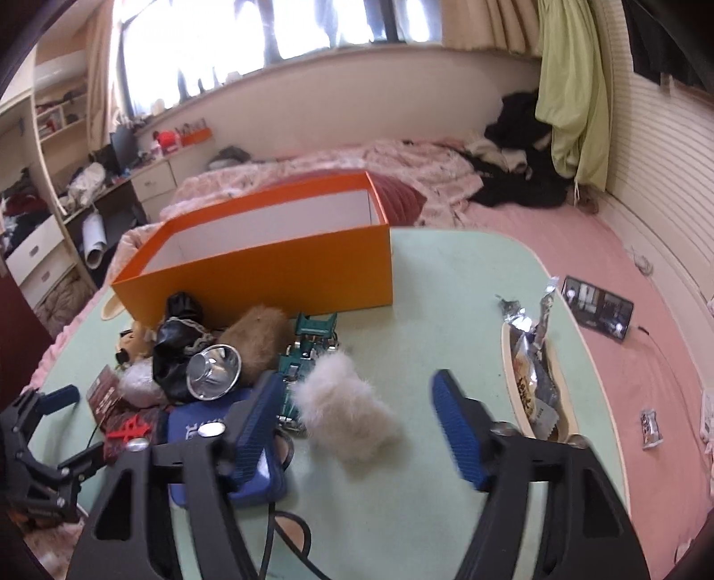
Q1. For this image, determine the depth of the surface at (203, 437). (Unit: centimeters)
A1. 6.4

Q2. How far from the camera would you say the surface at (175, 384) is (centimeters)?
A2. 14.7

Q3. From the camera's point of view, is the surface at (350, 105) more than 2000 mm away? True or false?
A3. false

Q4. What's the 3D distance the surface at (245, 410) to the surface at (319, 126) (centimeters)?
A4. 132.8

